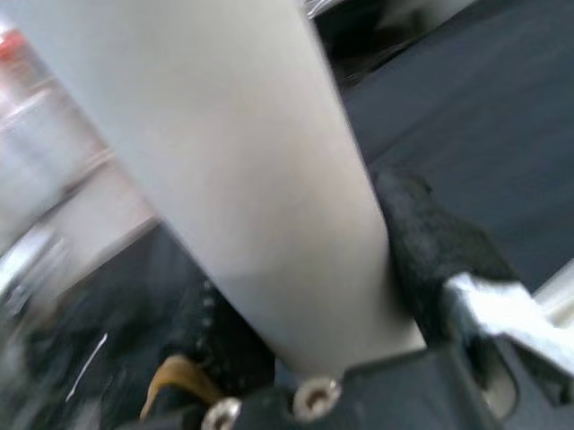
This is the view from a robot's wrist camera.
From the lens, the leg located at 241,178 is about 5.8 cm away.
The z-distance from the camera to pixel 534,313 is 6.6 cm.
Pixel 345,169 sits 5.9 cm from the camera.
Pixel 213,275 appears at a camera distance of 6.1 cm.
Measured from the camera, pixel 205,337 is 6.3 cm away.
